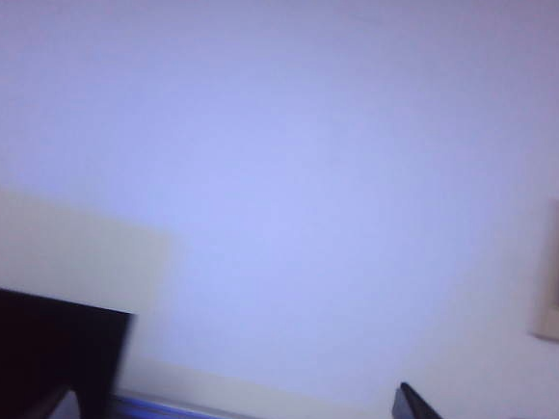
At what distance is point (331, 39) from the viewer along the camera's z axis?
879 mm

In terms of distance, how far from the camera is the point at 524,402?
80.8 centimetres

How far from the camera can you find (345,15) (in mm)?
885

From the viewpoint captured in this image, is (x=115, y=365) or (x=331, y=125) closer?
(x=115, y=365)

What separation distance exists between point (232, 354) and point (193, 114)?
18.33 inches

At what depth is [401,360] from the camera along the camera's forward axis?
0.81 metres

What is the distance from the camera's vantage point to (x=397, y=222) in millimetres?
840

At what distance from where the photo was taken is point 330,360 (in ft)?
2.66

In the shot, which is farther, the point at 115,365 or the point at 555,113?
the point at 555,113

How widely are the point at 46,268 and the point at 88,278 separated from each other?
8.0cm

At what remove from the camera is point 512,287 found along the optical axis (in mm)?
831

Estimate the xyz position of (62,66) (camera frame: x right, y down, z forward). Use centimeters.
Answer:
(-42.6, -27.9, 86.3)

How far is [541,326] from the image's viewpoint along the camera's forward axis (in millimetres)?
823

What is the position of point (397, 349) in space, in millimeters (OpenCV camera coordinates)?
(219, 259, 814)

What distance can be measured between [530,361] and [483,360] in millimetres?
89

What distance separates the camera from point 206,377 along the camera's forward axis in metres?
0.80

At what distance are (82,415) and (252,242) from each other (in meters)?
0.39

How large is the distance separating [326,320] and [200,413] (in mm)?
273

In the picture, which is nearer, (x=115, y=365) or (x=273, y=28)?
(x=115, y=365)

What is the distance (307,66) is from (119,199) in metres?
0.45

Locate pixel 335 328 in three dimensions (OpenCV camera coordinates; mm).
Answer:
(105, 223, 817)
